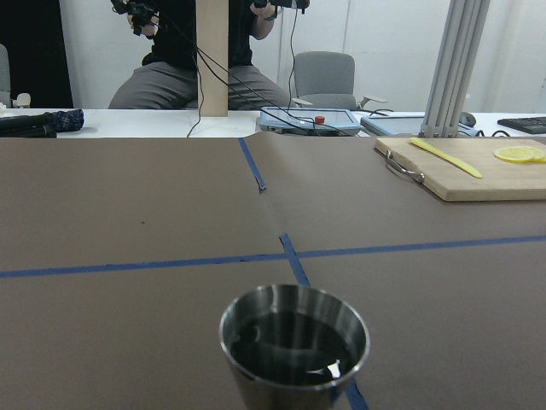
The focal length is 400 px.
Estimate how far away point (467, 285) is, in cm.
35.4
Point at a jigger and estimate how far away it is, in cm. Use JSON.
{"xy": [294, 343], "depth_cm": 14.9}
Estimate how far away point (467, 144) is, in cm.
70.1
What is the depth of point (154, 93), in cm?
141.7
